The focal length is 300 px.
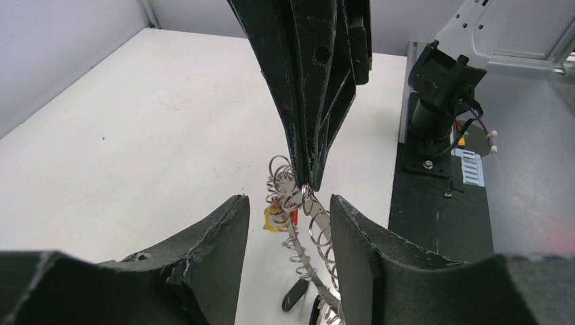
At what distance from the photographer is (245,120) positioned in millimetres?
538

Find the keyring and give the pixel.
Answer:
(293, 214)

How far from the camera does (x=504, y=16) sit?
1.130 feet

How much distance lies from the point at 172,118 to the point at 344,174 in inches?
13.11

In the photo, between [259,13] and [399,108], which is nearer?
[259,13]

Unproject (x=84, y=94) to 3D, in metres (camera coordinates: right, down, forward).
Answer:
(-0.429, -0.147, 0.603)

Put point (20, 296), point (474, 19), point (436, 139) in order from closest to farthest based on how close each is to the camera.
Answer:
point (20, 296) → point (474, 19) → point (436, 139)

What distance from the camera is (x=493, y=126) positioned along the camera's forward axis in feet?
1.664

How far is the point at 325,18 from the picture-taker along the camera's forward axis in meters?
0.138

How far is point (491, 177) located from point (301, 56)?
16.59 inches

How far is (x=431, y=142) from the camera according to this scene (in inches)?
18.60

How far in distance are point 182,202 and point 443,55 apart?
1.372 feet

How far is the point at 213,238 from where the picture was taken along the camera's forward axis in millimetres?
89

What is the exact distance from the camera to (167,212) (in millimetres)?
423

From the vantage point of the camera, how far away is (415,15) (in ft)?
2.105

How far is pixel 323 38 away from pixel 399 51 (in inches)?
25.56

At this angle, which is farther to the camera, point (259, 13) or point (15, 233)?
point (15, 233)

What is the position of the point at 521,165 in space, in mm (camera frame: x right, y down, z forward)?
(358, 0, 451)
